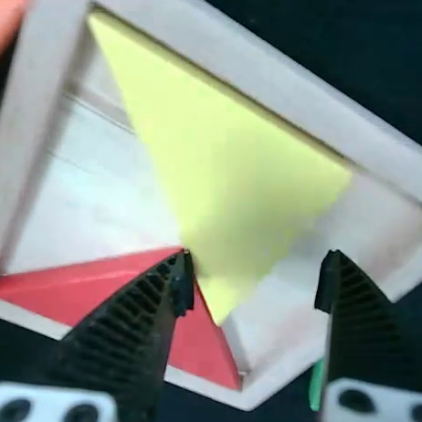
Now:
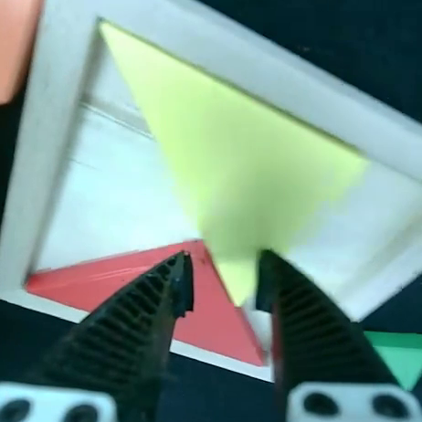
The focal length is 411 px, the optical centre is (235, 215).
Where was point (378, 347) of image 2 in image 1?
hidden
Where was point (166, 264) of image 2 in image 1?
on the gripper
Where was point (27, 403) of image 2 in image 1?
on the gripper
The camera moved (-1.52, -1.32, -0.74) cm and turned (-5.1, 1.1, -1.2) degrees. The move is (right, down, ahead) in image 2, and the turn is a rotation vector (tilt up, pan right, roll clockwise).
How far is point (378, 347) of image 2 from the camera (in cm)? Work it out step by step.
Match in image 1: hidden, so can't triangulate
Depth ≈ 16.2 cm
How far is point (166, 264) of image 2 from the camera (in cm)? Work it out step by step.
Match in image 1: it moves with the camera, so can't triangulate
Depth ≈ 12.2 cm
